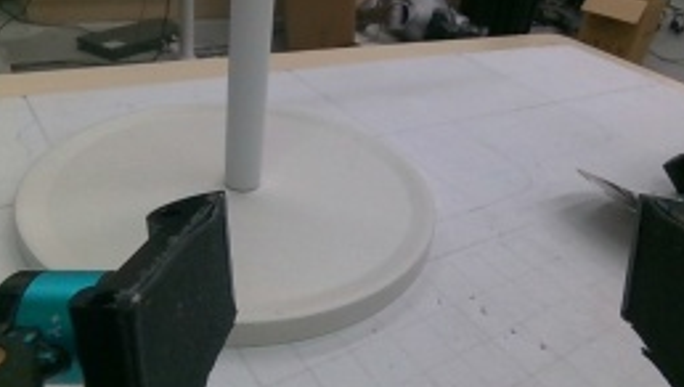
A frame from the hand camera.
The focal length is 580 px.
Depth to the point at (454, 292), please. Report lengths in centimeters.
Approximately 27.4 centimeters.
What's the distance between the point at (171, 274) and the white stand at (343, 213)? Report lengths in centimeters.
They're about 22.6 centimeters apart.
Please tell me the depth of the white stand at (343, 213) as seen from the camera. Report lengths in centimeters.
That's 30.3 centimeters.
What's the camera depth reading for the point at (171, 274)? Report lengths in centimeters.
7.8 centimeters, roughly.
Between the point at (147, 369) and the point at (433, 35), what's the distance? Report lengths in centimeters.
~262.8 centimeters
